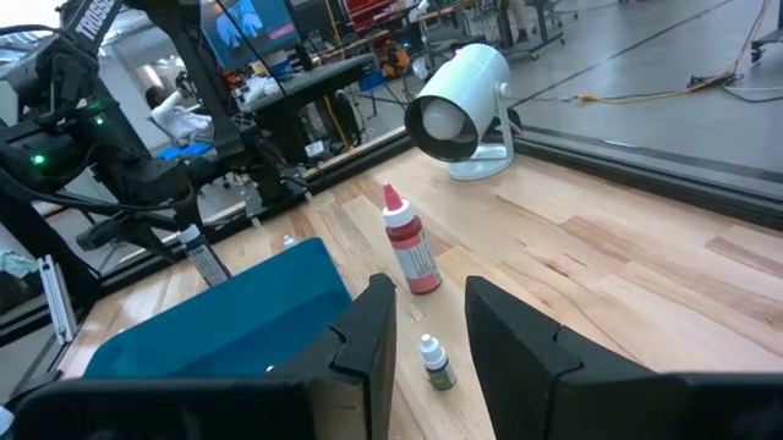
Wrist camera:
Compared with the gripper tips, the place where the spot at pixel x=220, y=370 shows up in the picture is lower.
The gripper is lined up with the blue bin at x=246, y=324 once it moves 17.8 cm left and 21.0 cm down.
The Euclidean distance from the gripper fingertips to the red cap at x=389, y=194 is 26.1 cm.
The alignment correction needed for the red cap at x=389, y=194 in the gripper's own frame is 1.5 cm left and 4.9 cm down.
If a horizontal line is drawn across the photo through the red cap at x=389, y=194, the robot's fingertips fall below it.
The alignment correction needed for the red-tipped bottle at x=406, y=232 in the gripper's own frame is 0.1 cm right and 8.3 cm down.
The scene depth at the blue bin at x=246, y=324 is 44.8 cm.
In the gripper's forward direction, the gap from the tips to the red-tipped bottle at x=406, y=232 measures 24.7 cm.
